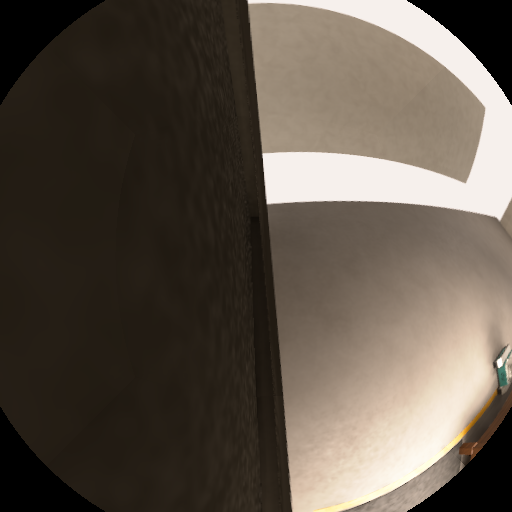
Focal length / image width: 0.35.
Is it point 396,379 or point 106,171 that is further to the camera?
point 396,379

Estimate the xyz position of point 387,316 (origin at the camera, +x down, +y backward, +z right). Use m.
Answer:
(0.544, -1.241, 1.182)

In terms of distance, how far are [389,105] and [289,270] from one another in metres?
5.88

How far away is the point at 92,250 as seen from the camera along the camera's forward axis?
9.0 cm

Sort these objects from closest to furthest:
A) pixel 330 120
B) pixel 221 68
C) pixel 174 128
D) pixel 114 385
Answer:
pixel 114 385 → pixel 174 128 → pixel 221 68 → pixel 330 120

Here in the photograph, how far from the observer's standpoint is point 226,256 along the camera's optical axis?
58.5 cm

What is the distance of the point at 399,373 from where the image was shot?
0.88 meters

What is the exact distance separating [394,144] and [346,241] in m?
5.18

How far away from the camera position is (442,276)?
4.464 ft

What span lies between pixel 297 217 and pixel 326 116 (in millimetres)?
3670

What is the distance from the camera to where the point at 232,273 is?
0.67 meters

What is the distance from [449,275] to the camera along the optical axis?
1.34 m

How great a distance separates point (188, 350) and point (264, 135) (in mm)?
4999

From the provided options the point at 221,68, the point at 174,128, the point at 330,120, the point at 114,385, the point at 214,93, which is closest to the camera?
the point at 114,385

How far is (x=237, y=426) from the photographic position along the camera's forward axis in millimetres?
379

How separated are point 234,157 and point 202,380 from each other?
44.61 inches

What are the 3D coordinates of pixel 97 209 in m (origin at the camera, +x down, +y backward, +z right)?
(-0.035, -0.094, -0.119)

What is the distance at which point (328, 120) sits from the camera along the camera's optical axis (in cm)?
355.0

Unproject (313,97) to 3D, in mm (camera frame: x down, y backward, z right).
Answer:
(-4009, -3099, 1454)

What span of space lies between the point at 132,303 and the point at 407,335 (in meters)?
1.86

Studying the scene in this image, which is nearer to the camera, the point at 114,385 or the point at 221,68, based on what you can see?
the point at 114,385

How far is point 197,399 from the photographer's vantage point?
0.21m
